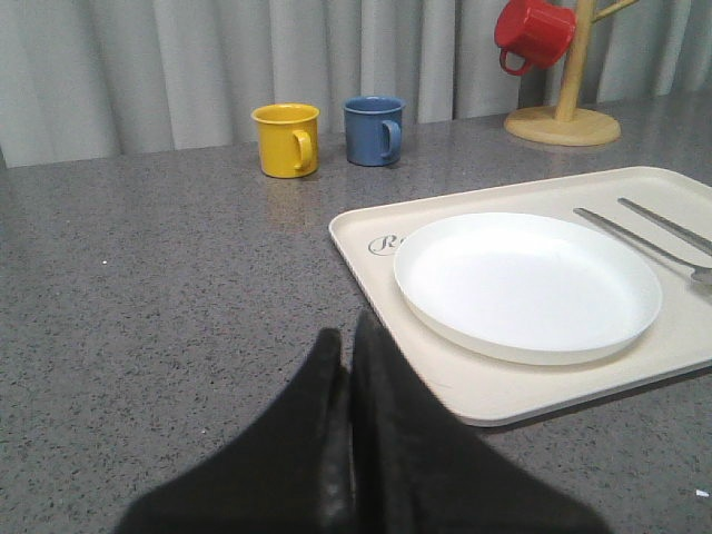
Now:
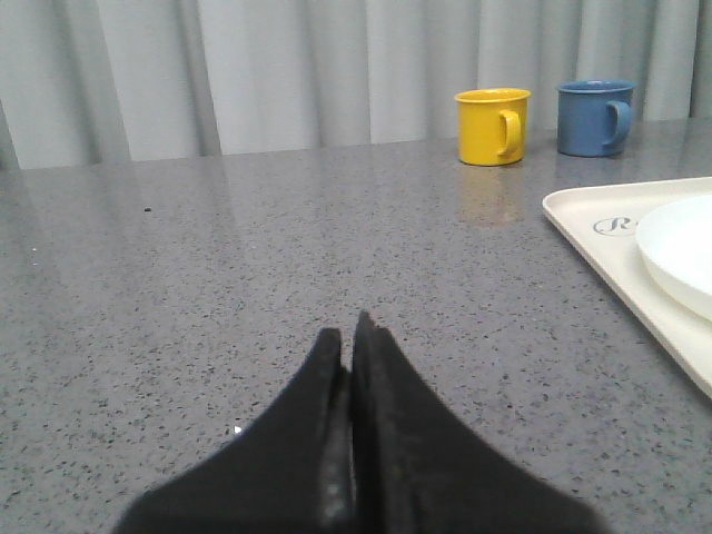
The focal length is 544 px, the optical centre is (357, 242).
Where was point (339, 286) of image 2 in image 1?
[150, 332]
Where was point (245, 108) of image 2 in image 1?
[29, 118]
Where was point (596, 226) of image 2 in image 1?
[370, 246]
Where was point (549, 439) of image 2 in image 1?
hidden
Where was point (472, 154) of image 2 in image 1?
[272, 167]
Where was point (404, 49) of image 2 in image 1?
[199, 59]
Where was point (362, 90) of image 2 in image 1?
[160, 97]
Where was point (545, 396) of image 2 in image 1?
hidden
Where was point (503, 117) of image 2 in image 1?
[296, 137]
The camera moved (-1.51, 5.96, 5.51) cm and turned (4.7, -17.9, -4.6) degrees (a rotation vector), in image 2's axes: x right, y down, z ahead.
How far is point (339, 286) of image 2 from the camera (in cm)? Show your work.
In image 1: (150, 332)
Lens distortion: small
With the camera's turn undone = (150, 332) rotated by (-4.7, 17.9, 4.6) degrees = (320, 362)
Shift in y = 362 − 286 = 76 px
Pixels from centre = 362 − 242 = 120 px
Depth = (focal length × move down − pixels from centre × move ahead) / shift = (544 × 5.96 − 120 × 5.51) / 76 = (3242.24 − 661.2) / 76 = 2581.04 / 76 = 34.0 cm
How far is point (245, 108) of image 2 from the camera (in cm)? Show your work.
In image 1: (29, 118)
Lens distortion: small
With the camera's turn undone = (29, 118) rotated by (-4.7, 17.9, 4.6) degrees = (240, 160)
Shift in y = 160 − 108 = 52 px
Pixels from centre = 160 − 242 = -82 px
Depth = (focal length × move down − pixels from centre × move ahead) / shift = (544 × 5.96 − (-82) × 5.51) / 52 = (3242.24 − (-451.82)) / 52 = 3694.06 / 52 = 71.0 cm
